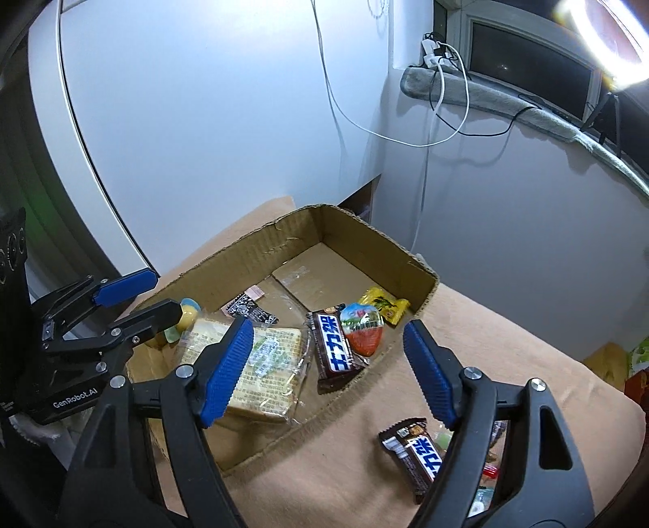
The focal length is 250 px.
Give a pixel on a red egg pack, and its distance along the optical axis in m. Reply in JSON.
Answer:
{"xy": [361, 331], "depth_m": 0.211}

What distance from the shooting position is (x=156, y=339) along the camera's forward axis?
8.20 inches

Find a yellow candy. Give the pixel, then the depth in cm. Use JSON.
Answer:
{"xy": [383, 305], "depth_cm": 23.5}

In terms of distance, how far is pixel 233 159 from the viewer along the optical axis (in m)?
0.317

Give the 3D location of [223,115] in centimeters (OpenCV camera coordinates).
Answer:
(-13.3, -18.4, 26.8)

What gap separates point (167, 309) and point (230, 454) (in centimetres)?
13.4

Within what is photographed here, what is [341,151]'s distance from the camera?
501 mm

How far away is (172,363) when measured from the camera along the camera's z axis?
0.672 ft

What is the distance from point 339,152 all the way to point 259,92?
0.800ft

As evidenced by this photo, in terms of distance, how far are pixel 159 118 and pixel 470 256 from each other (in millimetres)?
753

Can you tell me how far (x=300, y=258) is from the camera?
29.4 centimetres

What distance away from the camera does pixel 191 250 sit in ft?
1.083

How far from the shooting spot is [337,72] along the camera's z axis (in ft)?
1.213

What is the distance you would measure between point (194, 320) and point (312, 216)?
6.72 inches

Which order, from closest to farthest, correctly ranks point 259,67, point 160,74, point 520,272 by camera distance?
point 160,74 < point 259,67 < point 520,272

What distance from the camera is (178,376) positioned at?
67 mm

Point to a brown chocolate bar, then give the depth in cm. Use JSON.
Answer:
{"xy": [335, 345], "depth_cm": 19.8}

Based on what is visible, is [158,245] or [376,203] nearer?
[158,245]

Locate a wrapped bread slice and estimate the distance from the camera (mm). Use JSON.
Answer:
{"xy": [260, 366], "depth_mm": 176}

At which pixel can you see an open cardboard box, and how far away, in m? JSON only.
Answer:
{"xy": [284, 232], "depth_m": 0.273}

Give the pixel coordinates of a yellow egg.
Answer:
(187, 319)

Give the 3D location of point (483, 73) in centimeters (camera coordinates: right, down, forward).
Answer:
(75.7, -88.3, 77.5)

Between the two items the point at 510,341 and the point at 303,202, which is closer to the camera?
the point at 510,341
